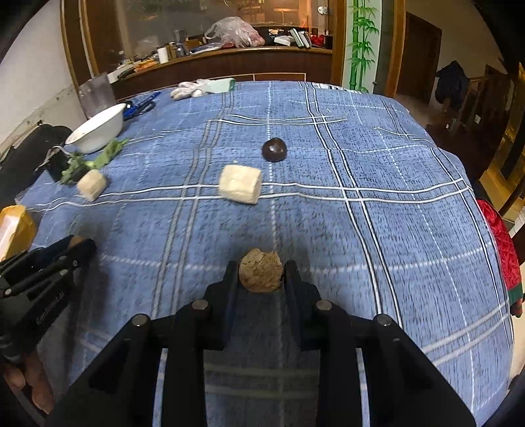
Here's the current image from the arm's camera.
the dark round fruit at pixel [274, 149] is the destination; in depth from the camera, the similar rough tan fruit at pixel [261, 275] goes farther
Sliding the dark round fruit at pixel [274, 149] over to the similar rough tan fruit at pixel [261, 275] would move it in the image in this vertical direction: down.
